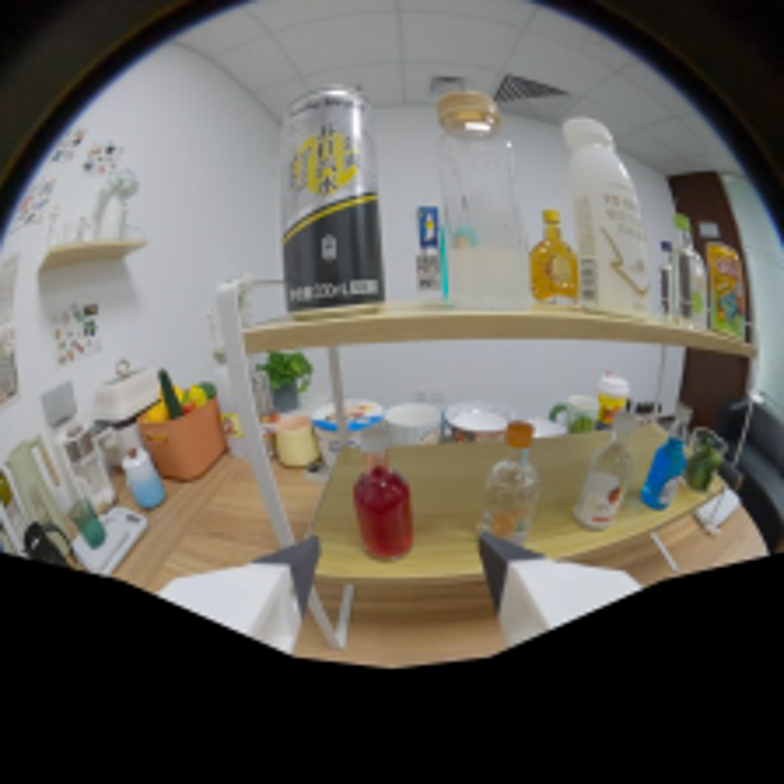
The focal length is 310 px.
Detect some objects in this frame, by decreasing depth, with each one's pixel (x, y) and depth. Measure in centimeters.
1. green potted plant: [288, 376]; 131.7 cm
2. yellow cup: [295, 439]; 59.2 cm
3. orange basket: [187, 446]; 52.3 cm
4. blue bottle: [145, 484]; 42.7 cm
5. yellow liquor bottle: [551, 267]; 23.3 cm
6. red liquid bottle: [383, 516]; 18.2 cm
7. clear glass bottle: [512, 488]; 17.8 cm
8. clear glass bottle: [610, 467]; 17.8 cm
9. clear glass bottle: [484, 232]; 13.2 cm
10. black silver can: [330, 211]; 12.4 cm
11. white plastic bottle: [607, 211]; 11.9 cm

